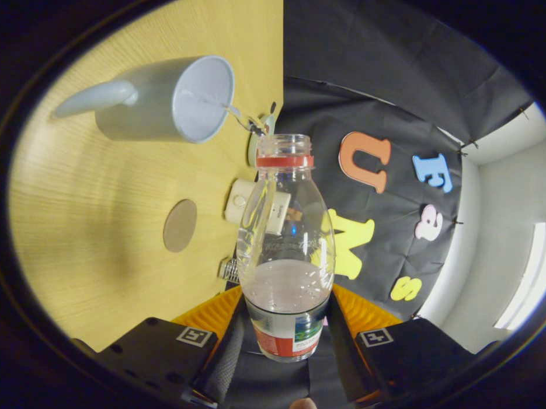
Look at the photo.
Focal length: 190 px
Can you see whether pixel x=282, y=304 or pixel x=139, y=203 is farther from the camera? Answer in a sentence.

Comparing pixel x=139, y=203 and pixel x=282, y=304, the more distant object is pixel x=139, y=203.

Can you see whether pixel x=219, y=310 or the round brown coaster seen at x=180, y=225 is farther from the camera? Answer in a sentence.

Comparing the round brown coaster seen at x=180, y=225 and pixel x=219, y=310, the more distant object is the round brown coaster seen at x=180, y=225.

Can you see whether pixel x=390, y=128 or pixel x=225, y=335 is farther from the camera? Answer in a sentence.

Comparing pixel x=225, y=335 and pixel x=390, y=128, the more distant object is pixel x=390, y=128.

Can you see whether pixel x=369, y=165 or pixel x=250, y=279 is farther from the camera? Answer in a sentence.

Comparing pixel x=250, y=279 and pixel x=369, y=165, the more distant object is pixel x=369, y=165.

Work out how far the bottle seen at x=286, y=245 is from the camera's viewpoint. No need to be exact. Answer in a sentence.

The depth of the bottle seen at x=286, y=245 is 9cm.

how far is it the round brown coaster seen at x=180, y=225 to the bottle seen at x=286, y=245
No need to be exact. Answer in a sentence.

The segment joining the round brown coaster seen at x=180, y=225 and the bottle seen at x=286, y=245 has a length of 27cm.

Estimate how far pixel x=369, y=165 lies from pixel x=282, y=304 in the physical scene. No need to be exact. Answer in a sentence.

Between pixel x=282, y=304 and pixel x=369, y=165, the distance is 96cm.

